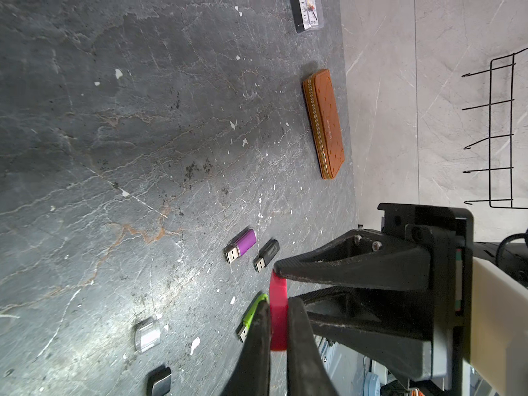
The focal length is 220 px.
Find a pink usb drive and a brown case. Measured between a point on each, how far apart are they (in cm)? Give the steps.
Pink usb drive: pixel (235, 250), depth ≈ 24.1 cm
Brown case: pixel (317, 85), depth ≈ 39.0 cm
Gap in the image plane ≈ 25.9 cm
Depth gap = 39.0 − 24.1 = 14.9 cm
Total distance = √(gap in the image plane² + depth gap²) = √(25.9² + 14.9²) = 29.9 cm
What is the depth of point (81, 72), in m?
0.136
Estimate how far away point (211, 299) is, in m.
0.218
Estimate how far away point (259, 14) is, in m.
0.293
